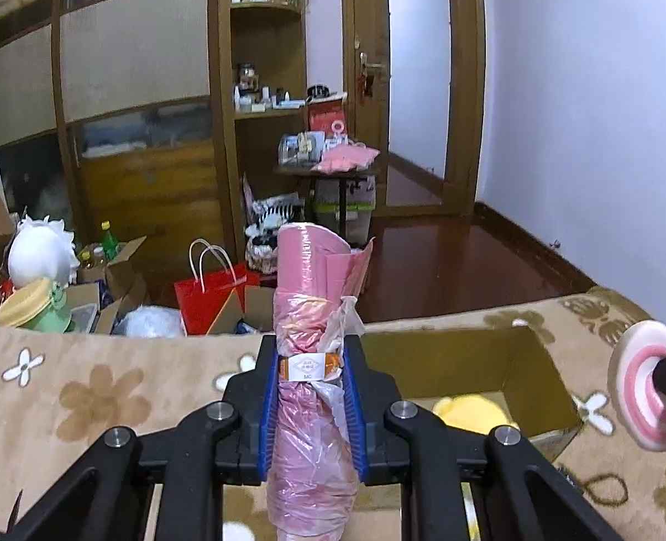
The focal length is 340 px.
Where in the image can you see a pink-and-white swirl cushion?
[648, 395]

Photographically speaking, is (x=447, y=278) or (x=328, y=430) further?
(x=447, y=278)

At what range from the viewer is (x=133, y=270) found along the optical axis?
107.7 centimetres

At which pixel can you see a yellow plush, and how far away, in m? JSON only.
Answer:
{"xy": [471, 411], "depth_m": 0.301}

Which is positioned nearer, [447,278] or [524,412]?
[524,412]

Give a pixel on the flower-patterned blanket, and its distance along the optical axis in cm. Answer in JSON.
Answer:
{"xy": [56, 395], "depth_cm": 33.2}

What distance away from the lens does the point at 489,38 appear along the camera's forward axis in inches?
64.07

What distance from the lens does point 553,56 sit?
118.9cm

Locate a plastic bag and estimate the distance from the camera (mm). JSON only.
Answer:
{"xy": [310, 378], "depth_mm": 106}

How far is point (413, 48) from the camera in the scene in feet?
5.373

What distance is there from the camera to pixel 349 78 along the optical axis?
161.8 cm

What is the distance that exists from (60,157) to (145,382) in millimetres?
1314

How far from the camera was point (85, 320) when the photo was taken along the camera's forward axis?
710 mm

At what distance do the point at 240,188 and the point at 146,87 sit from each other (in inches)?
21.61

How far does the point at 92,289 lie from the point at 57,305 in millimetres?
192

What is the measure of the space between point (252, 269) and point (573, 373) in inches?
44.81

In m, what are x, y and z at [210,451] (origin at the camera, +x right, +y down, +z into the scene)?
(-0.026, 0.040, 0.063)

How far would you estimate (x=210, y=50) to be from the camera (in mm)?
961

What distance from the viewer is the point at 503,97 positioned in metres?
1.696

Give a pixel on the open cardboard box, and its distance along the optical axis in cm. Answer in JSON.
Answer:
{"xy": [526, 356], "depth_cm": 32.1}

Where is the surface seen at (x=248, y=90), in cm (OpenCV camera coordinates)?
(-33.1, -72.1, 120.0)
